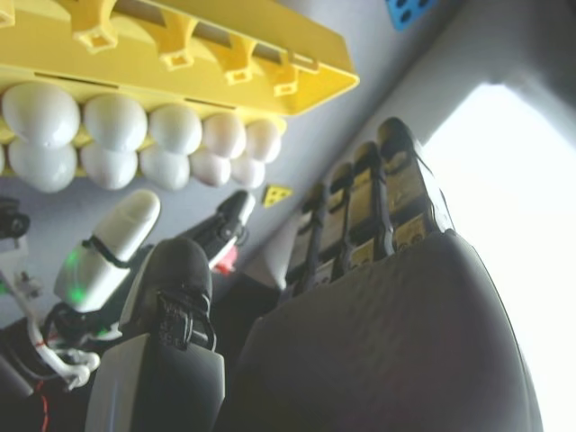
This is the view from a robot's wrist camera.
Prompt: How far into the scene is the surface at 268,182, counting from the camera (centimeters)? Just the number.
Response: 41.4

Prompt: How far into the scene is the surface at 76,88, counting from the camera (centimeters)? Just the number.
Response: 17.9

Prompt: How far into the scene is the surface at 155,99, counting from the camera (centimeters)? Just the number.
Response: 21.0

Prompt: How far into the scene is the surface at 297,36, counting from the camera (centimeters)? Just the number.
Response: 18.6

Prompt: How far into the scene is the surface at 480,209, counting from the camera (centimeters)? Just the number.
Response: 34.9

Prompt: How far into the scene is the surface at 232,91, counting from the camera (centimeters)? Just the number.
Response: 24.0

